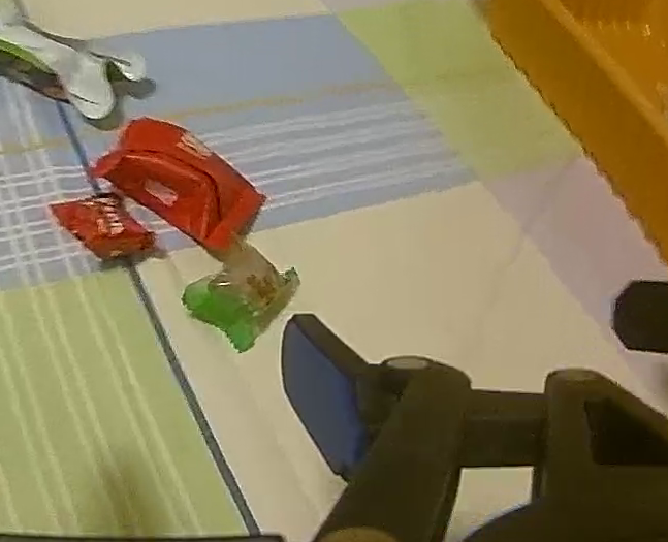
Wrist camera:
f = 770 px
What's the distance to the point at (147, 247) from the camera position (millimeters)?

roughly 296 millimeters

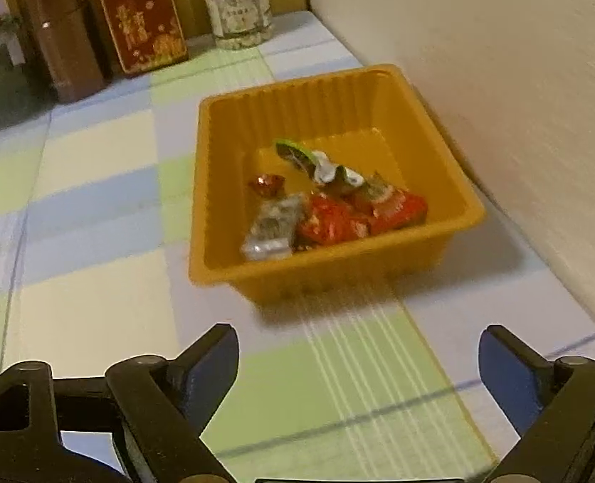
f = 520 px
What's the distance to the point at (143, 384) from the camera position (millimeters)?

roughly 88 millimeters

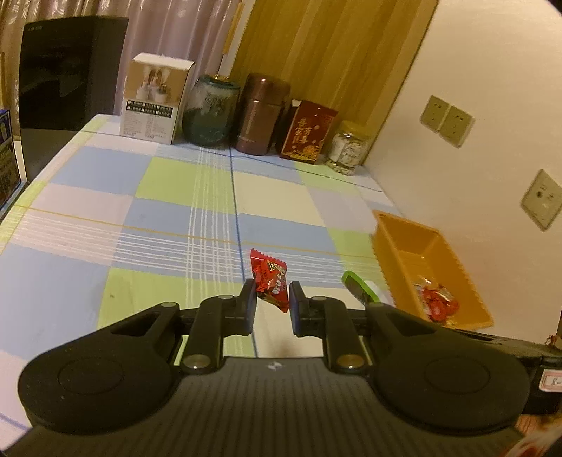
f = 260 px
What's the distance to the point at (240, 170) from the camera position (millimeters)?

roughly 565 millimeters

